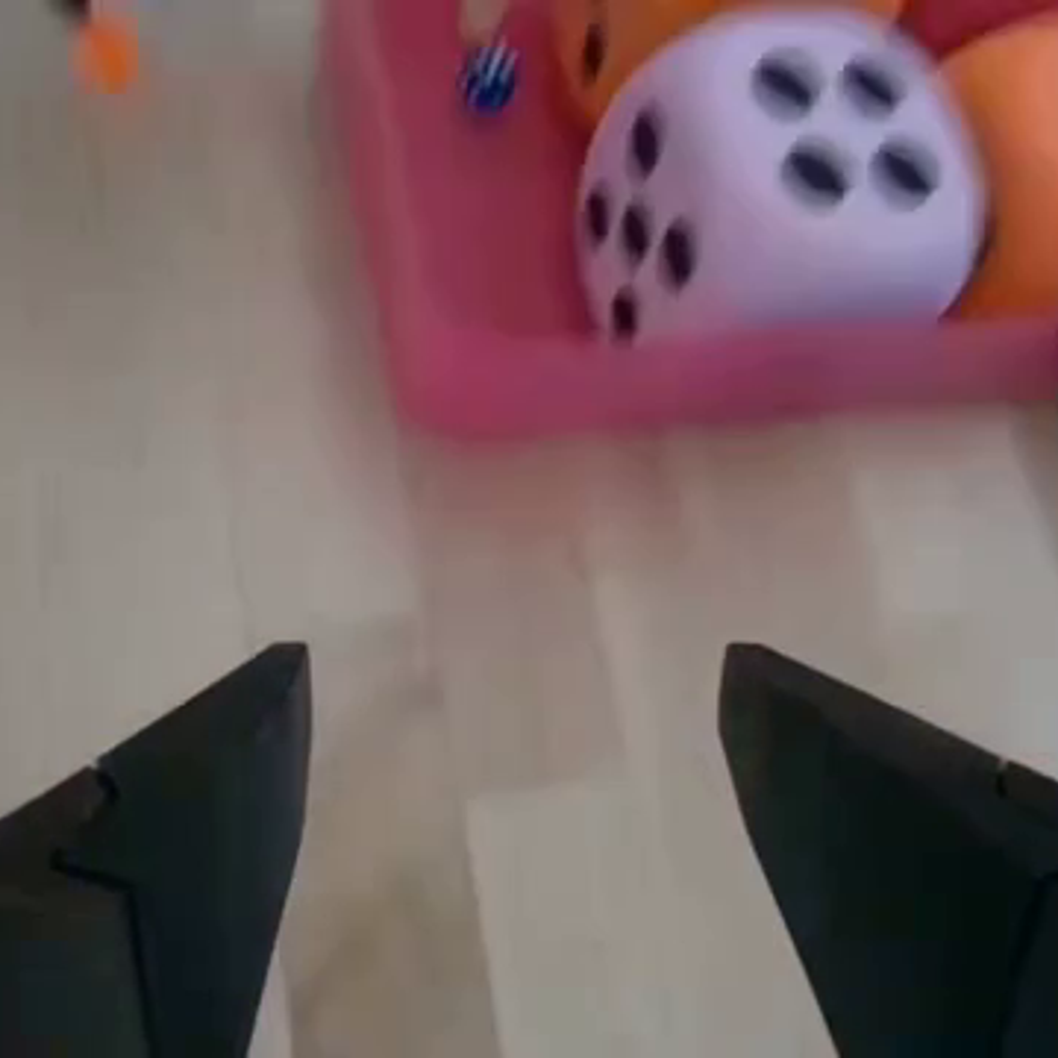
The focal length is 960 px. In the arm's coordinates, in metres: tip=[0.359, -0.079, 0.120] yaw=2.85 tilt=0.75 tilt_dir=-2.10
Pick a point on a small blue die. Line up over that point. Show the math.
Small blue die: pixel (486, 83)
Where the gripper would land: (360, 795)
Offset right in the image ≈ 0.032 m
Offset up in the image ≈ 0.220 m
Image right, in the arm's axes = (cos(yaw), sin(yaw)) = (cos(2.85), sin(2.85)) = (-0.958, 0.287)
Image up, in the arm's axes = (-sin(yaw), cos(yaw)) = (-0.287, -0.958)
Move = offset right · image right + offset up · image up = 0.032 · (-0.958, 0.287) + 0.220 · (-0.287, -0.958) = (-0.094, -0.202) m
Target = tip + move = (0.359, -0.079) + (-0.094, -0.202) = (0.265, -0.281) m
Length of the move = √((-0.094)² + (-0.202)²) = 0.223 m
Lined up to begin with (within 0.02 m)? 0.223 ≥ 0.02, so no
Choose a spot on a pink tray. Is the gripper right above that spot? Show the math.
Pink tray: pixel (506, 371)
Where the gripper would land: (360, 795)
Offset right in the image ≈ 0.027 m
Offset up in the image ≈ 0.096 m
Image right, in the arm's axes = (cos(yaw), sin(yaw)) = (cos(2.85), sin(2.85)) = (-0.958, 0.287)
Image up, in the arm's axes = (-sin(yaw), cos(yaw)) = (-0.287, -0.958)
Move = offset right · image right + offset up · image up = 0.027 · (-0.958, 0.287) + 0.096 · (-0.287, -0.958) = (-0.053, -0.084) m
Target = tip + move = (0.359, -0.079) + (-0.053, -0.084) = (0.306, -0.163) m
Length of the move = √((-0.053)² + (-0.084)²) = 0.099 m
Lined up (within 0.02 m)? 0.099 ≥ 0.02, so no
